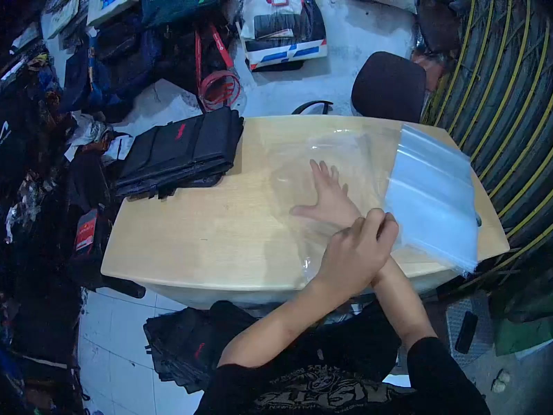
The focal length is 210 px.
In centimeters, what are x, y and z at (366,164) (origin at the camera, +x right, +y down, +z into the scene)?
(24.4, -11.8, 53.3)

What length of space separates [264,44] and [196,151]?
658mm

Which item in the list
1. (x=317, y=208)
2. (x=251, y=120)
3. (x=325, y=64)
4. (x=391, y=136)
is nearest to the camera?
(x=317, y=208)

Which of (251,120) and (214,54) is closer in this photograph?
(251,120)

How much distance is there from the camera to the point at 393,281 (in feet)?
0.94

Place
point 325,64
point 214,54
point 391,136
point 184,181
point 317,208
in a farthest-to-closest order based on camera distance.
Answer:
1. point 325,64
2. point 214,54
3. point 391,136
4. point 184,181
5. point 317,208

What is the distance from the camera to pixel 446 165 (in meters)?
0.52

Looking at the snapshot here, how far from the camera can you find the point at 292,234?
1.436 ft

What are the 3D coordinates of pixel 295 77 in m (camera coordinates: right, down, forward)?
(0.096, -0.740, 1.040)

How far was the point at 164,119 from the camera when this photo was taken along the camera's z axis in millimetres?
1167

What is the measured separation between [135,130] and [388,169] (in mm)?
1519

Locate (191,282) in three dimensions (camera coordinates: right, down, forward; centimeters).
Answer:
(-18.3, 15.8, 40.9)

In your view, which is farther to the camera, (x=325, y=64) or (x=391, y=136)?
(x=325, y=64)

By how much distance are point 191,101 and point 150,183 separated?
0.91 meters

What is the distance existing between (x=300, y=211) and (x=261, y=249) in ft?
0.36

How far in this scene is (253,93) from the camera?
1.12 m

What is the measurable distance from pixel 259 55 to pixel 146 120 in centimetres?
86.6

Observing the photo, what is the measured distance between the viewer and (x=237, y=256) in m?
0.42

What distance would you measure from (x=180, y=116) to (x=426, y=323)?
1.50 m

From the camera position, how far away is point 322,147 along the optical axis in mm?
567

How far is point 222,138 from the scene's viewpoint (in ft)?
1.72

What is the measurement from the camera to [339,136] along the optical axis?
592mm
